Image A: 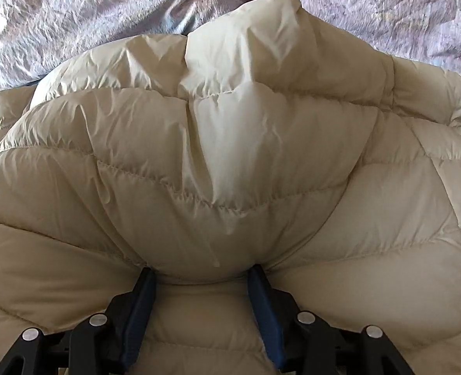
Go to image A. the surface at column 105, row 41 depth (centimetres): 28.5
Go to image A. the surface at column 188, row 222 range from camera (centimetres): 9.4
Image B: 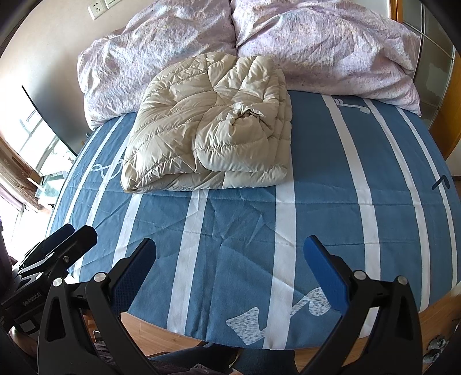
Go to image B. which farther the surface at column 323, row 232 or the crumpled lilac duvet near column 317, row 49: crumpled lilac duvet near column 317, row 49
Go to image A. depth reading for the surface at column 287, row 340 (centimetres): 6.6
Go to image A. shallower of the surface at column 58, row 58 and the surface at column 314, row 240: surface at column 314, row 240
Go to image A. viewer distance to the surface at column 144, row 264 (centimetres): 10.1
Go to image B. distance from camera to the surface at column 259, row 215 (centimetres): 23.8
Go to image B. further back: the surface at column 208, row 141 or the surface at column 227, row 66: surface at column 227, row 66
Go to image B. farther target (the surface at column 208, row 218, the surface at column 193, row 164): surface at column 208, row 218
